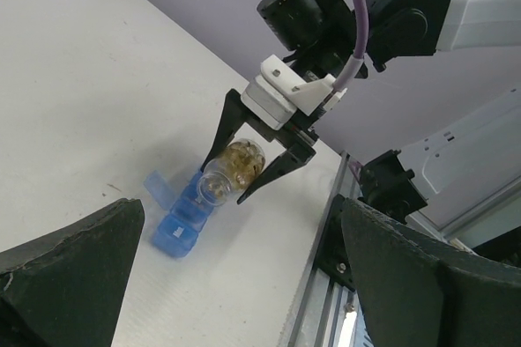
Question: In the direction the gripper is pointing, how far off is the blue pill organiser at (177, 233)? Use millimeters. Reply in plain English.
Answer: The blue pill organiser is 83 millimeters ahead.

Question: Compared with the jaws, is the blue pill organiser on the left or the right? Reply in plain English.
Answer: Left.

